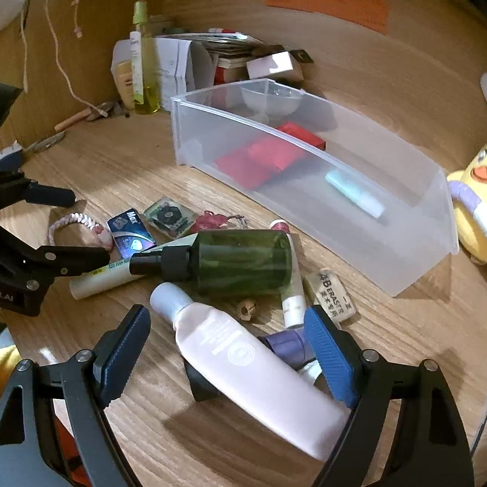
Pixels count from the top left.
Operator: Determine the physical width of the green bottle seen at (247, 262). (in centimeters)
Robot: About 3.6cm across.
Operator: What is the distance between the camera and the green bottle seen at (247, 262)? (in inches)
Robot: It's roughly 4.9in from the lens.
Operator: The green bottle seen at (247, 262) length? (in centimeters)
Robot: Roughly 9.6cm at its longest.
